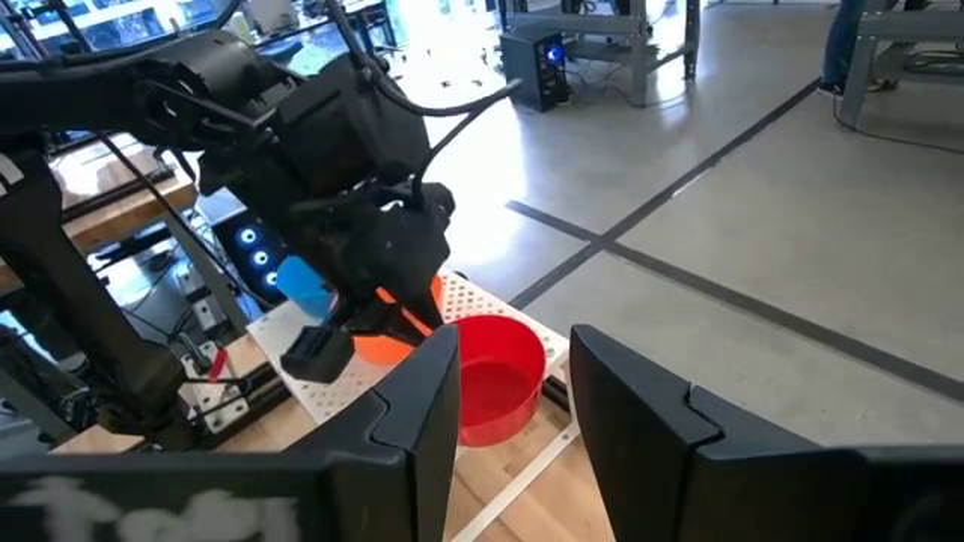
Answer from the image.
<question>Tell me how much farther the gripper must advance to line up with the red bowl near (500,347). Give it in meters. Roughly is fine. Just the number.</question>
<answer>0.29</answer>
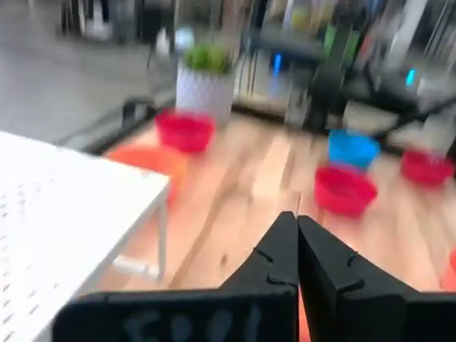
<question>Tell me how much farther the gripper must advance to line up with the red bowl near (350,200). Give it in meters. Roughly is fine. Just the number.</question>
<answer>0.33</answer>
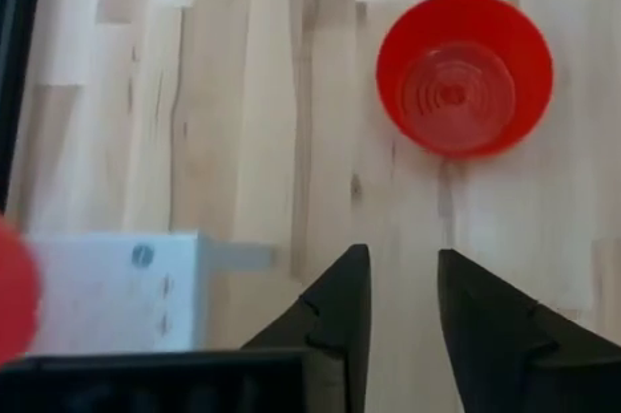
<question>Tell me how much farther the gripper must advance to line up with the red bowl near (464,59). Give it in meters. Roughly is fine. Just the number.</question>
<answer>0.25</answer>
